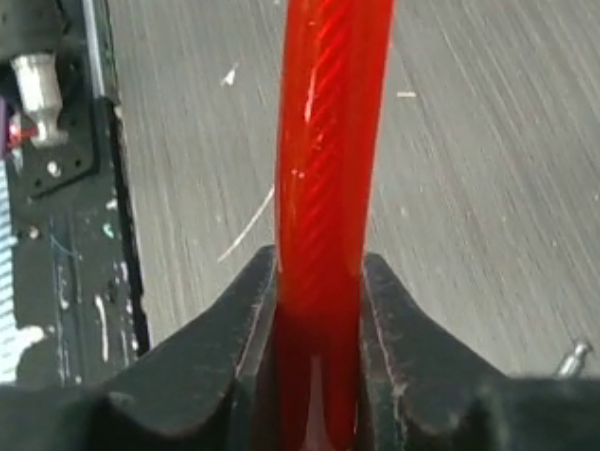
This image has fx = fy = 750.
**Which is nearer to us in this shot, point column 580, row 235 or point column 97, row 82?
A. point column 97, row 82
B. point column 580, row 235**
B. point column 580, row 235

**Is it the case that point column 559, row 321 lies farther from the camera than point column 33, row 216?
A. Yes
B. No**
B. No

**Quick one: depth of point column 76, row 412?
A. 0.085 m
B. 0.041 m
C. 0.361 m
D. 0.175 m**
B. 0.041 m

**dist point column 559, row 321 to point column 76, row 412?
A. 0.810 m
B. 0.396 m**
B. 0.396 m

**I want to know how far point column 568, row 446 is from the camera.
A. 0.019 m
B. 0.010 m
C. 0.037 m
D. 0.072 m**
C. 0.037 m

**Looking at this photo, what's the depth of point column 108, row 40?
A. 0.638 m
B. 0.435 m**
A. 0.638 m

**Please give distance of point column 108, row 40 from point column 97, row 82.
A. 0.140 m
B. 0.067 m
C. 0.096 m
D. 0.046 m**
D. 0.046 m

